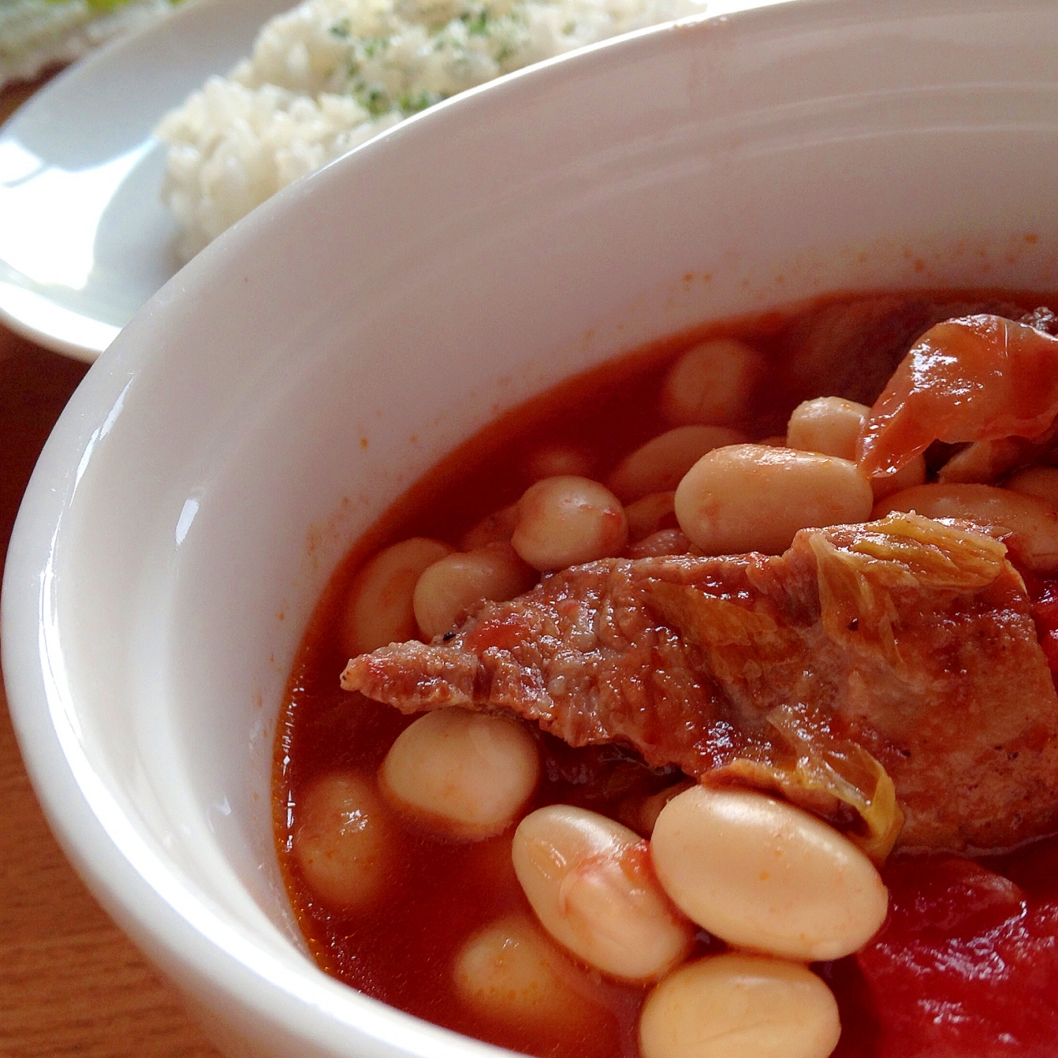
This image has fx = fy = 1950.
How much is the width of the white bean at (767, 873)? -> Roughly 0.009 meters
I need the actual distance from the braised meat piece at (783, 678) to the white bean at (767, 873), not the on-screen one. -> Roughly 0.017 meters
In the real world, how long is the white bean at (767, 873)? -> Roughly 0.016 meters
How long is the braised meat piece at (783, 678) in actual size? -> Roughly 0.048 meters
